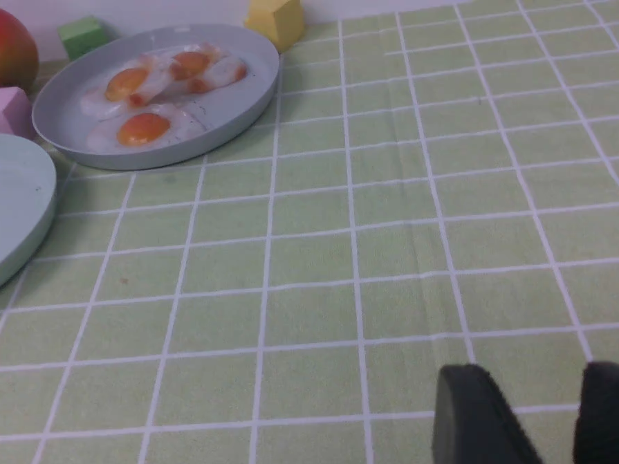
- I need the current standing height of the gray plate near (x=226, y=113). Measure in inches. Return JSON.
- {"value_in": 0.8}
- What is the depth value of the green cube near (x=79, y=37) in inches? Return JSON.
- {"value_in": 20.5}
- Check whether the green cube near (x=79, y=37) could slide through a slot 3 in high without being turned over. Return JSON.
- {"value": true}
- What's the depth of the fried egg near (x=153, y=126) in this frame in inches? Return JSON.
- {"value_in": 17.6}
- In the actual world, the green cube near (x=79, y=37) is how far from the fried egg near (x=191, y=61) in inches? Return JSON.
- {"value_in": 3.9}
